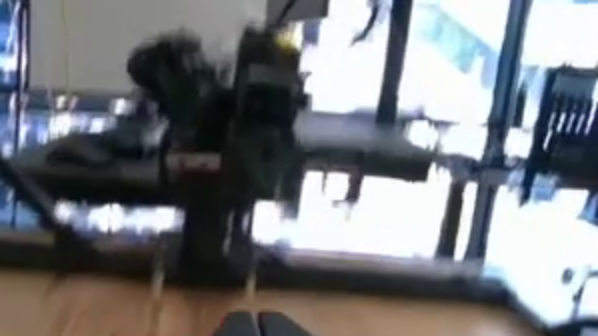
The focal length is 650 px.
distance from camera to the spot at pixel <349, 133> ... 1.20 m.
distance from camera to the spot at pixel <367, 139> ... 1.15 m.
distance from camera to the spot at pixel <115, 51> ... 3.30 m.
